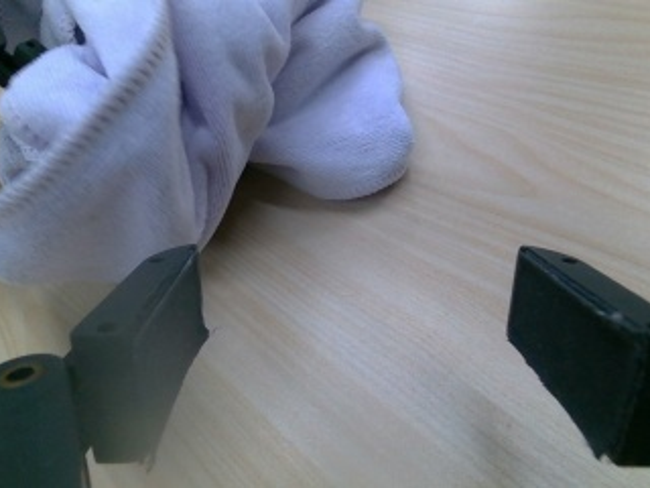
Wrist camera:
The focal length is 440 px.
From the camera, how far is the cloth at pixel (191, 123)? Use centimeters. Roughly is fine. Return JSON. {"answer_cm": 15}
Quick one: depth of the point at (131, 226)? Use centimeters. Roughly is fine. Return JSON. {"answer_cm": 14}
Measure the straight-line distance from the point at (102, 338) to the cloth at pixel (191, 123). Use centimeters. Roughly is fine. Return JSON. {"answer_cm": 10}
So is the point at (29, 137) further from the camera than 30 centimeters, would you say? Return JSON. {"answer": false}
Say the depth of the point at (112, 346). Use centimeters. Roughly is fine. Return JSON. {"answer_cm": 6}
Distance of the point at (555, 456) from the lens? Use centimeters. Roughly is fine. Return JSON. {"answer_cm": 12}
